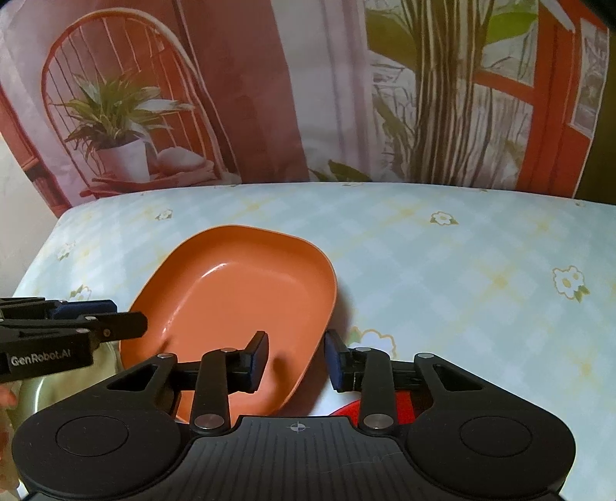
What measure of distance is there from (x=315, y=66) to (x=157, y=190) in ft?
0.916

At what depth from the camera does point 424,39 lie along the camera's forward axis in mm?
192

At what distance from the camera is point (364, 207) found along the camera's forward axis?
0.876 ft

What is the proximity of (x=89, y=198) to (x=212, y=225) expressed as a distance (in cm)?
50.7

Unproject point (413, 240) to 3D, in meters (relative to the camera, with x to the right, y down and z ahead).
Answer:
(0.101, -0.025, 0.229)

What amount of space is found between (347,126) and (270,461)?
1.120ft

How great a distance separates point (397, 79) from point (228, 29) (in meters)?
0.195

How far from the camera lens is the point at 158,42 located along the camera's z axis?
247 millimetres

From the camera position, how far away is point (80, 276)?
286 mm

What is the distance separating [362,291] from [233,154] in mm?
293

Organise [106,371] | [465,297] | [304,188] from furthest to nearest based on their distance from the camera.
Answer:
[304,188]
[465,297]
[106,371]

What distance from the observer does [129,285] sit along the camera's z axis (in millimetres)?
257

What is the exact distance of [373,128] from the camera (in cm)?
30.0

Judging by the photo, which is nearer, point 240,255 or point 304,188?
point 240,255

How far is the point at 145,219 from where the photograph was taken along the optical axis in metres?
0.331

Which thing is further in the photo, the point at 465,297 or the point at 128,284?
the point at 128,284

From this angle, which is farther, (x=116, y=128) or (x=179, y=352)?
(x=116, y=128)

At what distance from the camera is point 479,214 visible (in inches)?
9.20

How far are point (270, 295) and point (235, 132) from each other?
0.273 metres

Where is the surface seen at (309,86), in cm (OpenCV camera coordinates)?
(1.7, -20.9, 27.8)

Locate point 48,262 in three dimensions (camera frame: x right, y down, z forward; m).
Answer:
(-0.394, -0.013, 0.335)

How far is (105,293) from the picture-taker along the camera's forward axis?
25.7cm

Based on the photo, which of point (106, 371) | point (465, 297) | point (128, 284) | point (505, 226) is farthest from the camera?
point (128, 284)
